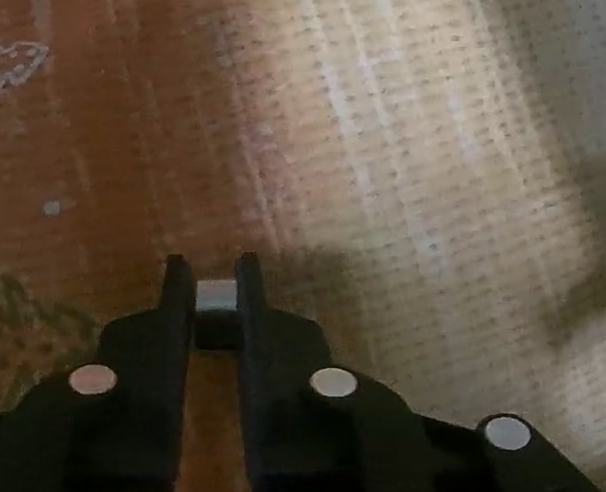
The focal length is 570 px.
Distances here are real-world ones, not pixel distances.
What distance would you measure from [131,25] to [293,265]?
0.232 feet

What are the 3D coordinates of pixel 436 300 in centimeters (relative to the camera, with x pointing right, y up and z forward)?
(3.2, -1.3, 13.2)

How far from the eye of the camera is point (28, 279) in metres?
0.116

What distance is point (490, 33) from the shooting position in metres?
0.140

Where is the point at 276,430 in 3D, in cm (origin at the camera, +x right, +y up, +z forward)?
(-0.3, -2.6, 7.7)

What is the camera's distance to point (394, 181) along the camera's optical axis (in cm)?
13.3

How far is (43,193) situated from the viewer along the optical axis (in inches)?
4.65

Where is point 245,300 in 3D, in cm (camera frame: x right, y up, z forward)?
(-1.1, -1.0, 10.5)

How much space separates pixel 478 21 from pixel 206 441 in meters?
0.125

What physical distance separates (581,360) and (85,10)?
0.518 feet

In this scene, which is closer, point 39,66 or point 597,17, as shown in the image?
point 39,66

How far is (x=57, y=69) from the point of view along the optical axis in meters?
0.122

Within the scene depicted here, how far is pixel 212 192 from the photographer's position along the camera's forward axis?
0.413ft

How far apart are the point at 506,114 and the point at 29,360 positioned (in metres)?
0.130

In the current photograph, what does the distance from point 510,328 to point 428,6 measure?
0.279 ft

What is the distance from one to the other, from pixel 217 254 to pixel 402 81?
6.2 cm

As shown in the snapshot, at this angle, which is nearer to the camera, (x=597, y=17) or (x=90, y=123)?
(x=90, y=123)

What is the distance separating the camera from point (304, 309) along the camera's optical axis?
0.127 meters

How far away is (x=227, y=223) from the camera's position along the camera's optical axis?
0.412ft

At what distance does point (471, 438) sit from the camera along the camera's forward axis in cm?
7.9
